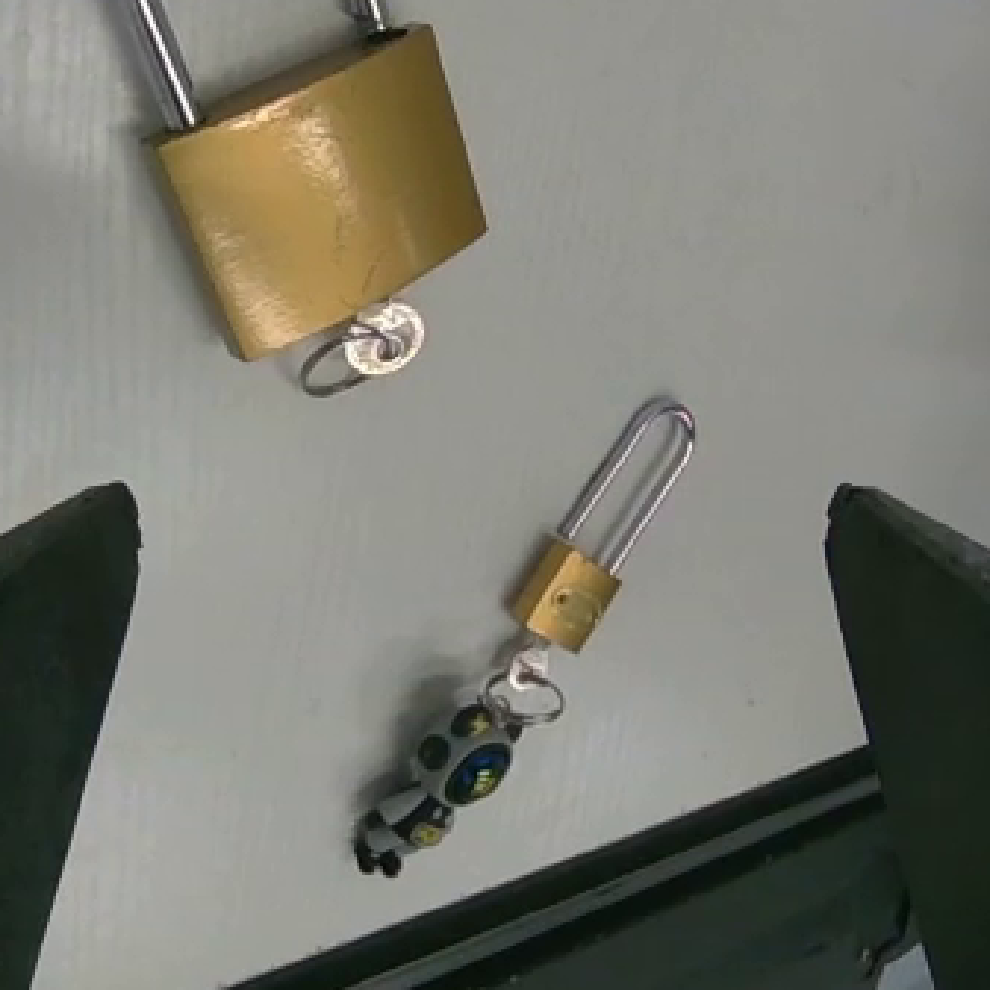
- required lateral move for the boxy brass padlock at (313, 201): left
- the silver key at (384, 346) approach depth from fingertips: 0.099 m
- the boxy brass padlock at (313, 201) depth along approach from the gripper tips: 0.094 m
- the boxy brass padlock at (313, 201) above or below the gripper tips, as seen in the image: above
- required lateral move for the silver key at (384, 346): left
